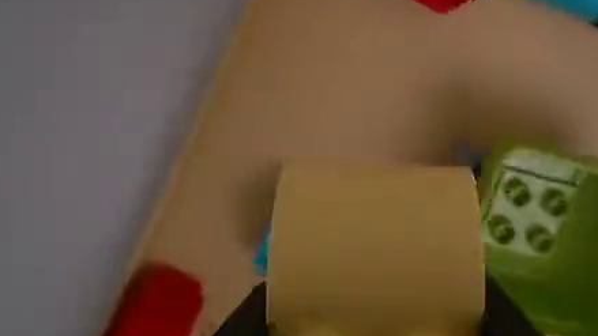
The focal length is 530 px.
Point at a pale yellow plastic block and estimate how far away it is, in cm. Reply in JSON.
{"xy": [378, 268], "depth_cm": 8.1}
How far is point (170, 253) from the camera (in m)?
0.227
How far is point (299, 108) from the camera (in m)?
0.212
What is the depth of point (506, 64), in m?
0.210
